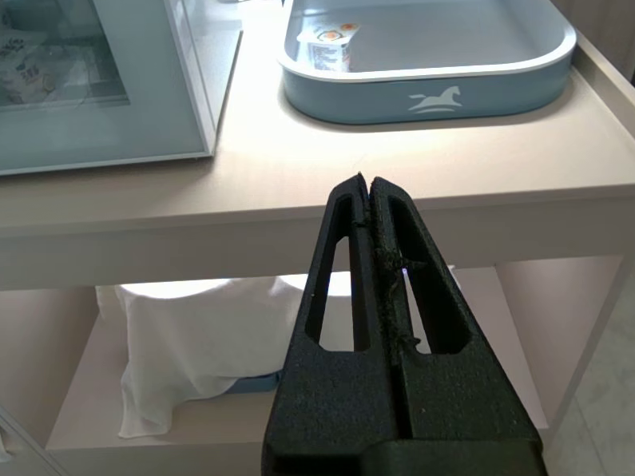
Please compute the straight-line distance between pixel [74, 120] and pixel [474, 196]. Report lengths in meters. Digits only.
0.383
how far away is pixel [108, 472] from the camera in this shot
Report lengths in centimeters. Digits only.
91.4
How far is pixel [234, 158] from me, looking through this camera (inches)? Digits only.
21.1
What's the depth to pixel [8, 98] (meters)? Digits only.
0.476
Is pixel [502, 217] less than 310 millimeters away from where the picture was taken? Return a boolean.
false
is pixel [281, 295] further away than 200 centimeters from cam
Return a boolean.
false
